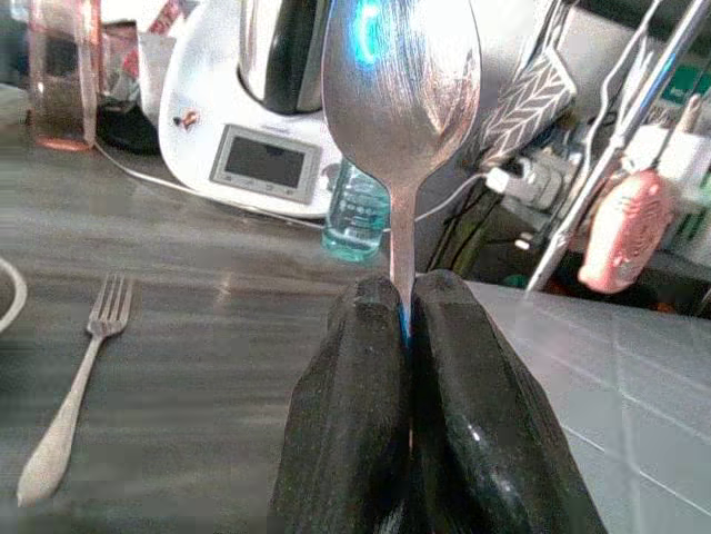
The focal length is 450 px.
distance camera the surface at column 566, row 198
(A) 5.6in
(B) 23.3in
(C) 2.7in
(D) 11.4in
B
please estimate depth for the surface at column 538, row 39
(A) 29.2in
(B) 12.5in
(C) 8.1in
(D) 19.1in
A
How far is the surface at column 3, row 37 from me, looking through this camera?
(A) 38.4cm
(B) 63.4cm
B
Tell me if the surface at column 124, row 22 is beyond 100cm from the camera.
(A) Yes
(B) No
B
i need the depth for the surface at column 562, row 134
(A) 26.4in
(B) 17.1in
A
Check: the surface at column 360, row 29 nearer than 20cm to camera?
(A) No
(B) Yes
B
